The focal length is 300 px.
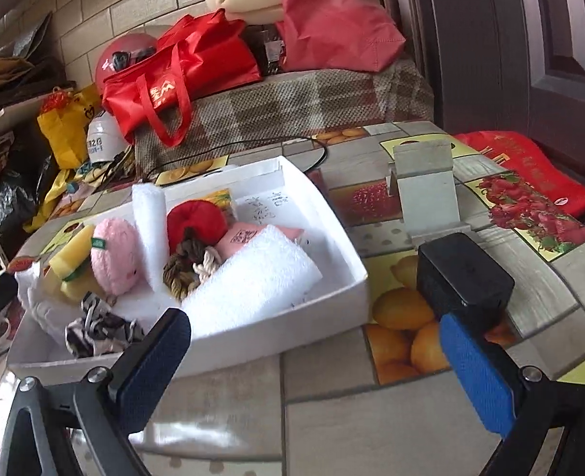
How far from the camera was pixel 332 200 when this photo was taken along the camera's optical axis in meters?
0.330

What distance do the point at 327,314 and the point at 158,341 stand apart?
0.102 m

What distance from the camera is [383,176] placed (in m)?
0.348

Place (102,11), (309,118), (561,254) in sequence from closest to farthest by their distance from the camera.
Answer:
(561,254), (309,118), (102,11)

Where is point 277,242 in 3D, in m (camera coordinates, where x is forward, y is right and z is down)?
(0.193, -0.010, 0.003)

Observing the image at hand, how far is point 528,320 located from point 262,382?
175 mm

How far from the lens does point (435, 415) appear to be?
122mm

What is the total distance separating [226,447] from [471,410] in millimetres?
132

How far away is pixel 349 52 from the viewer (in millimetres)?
500

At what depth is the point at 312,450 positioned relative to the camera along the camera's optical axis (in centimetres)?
12.4

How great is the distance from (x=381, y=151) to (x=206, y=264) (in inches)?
12.13

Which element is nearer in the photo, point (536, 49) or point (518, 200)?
point (518, 200)

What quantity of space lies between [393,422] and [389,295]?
96mm

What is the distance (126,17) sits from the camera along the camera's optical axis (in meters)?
0.705

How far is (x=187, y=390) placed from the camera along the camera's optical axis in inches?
6.56

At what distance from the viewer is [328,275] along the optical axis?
21.9 centimetres

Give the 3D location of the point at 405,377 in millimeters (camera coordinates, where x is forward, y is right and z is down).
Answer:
(147, 63, 80)

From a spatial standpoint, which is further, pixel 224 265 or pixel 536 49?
pixel 536 49

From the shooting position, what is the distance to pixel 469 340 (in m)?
0.080

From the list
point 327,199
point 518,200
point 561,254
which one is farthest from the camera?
point 327,199

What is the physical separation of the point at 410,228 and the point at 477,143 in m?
0.454

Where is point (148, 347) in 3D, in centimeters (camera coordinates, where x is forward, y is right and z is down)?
(8.2, -4.6, 3.5)

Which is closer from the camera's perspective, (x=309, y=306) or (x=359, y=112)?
(x=309, y=306)
